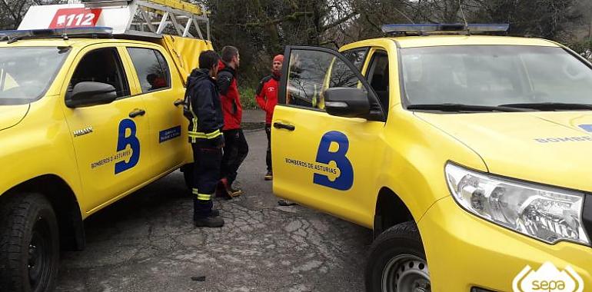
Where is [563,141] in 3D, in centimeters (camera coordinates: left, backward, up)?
(-122, -219, 2)

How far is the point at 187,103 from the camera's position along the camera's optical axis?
464 cm

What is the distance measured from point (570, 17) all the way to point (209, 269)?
878 inches

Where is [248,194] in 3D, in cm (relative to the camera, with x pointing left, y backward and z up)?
(57, -585, -59)

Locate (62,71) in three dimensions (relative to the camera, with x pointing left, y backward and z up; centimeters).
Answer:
(174, -359, 56)

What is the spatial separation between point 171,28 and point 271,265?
766cm

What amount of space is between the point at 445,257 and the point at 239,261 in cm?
216

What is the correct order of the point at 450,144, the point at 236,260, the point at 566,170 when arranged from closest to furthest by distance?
the point at 566,170, the point at 450,144, the point at 236,260

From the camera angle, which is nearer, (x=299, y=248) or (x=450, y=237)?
(x=450, y=237)

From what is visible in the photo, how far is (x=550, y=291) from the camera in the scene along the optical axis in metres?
1.81

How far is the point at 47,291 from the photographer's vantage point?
3.13 meters

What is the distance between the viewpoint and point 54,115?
3.30 metres

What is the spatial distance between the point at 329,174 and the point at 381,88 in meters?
0.73

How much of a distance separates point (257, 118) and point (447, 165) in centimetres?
1040

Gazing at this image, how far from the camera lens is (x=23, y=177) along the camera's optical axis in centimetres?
287

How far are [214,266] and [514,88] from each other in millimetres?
2524

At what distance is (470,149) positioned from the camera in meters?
2.18

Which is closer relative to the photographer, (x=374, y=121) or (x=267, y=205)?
(x=374, y=121)

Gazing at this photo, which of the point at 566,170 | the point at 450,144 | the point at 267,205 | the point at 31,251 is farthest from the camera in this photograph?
the point at 267,205

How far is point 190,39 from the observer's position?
7.36m

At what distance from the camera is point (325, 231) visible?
4.57m

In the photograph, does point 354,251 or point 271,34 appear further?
point 271,34

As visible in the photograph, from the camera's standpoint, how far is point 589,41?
25.3 m
